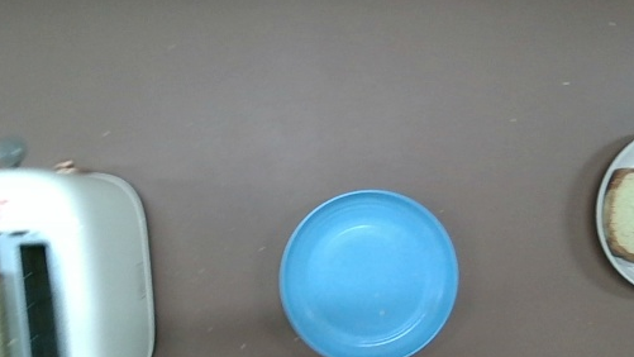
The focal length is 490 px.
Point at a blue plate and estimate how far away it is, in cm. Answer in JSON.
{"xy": [368, 269], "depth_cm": 56.1}
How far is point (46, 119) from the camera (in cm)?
53.8
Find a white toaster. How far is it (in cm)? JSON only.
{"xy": [62, 234], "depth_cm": 39.2}
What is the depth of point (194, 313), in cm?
56.0
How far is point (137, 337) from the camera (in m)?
0.492
